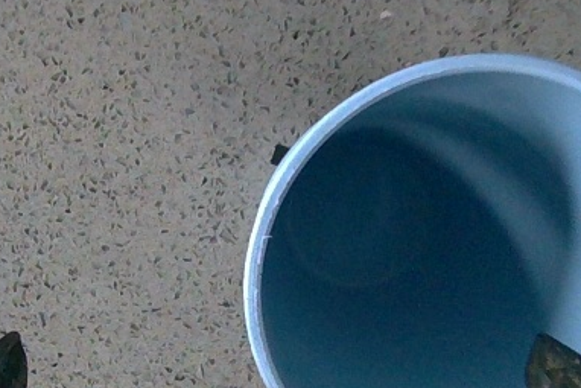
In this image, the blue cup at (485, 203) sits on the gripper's right.
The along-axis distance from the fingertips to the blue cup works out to 0.074 meters.
